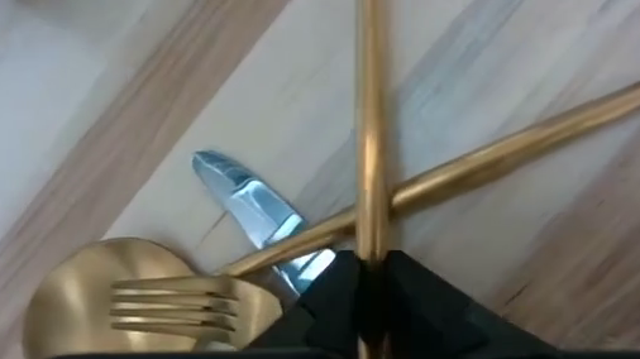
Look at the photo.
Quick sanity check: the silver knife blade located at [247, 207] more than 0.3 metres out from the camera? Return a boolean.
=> false
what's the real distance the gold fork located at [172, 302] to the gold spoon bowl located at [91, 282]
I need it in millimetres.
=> roughly 26 millimetres
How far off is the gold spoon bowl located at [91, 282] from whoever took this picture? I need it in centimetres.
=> roughly 12.4 centimetres
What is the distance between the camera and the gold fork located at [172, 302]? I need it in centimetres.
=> roughly 12.1 centimetres
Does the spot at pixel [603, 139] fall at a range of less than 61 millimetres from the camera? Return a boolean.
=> false
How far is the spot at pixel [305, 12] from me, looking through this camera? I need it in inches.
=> roughly 5.0 inches
